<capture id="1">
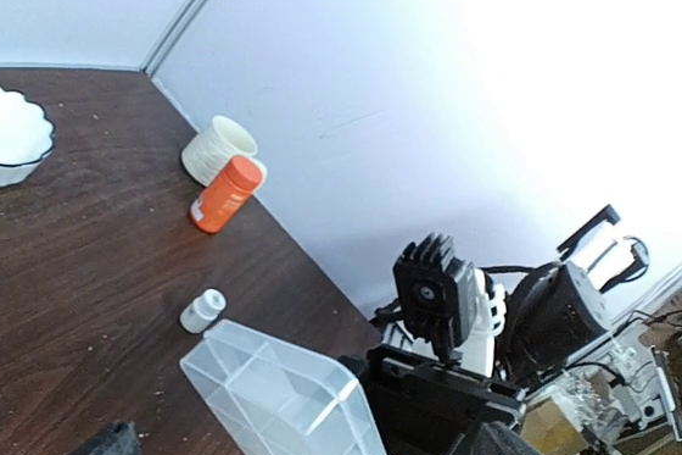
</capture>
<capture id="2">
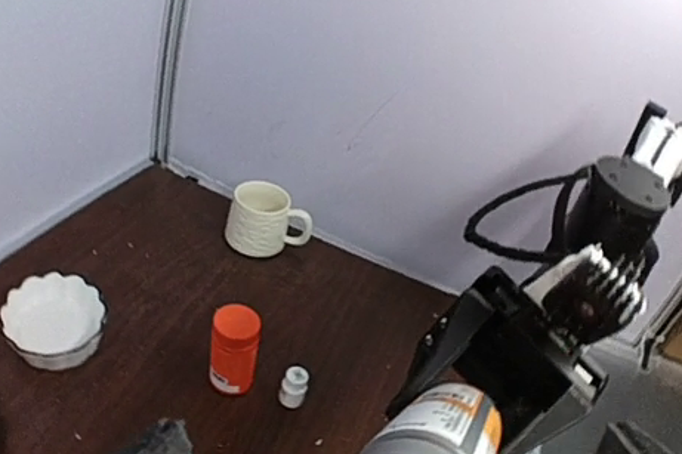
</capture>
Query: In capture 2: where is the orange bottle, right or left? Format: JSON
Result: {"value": "left"}
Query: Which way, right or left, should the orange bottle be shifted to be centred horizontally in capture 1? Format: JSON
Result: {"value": "right"}
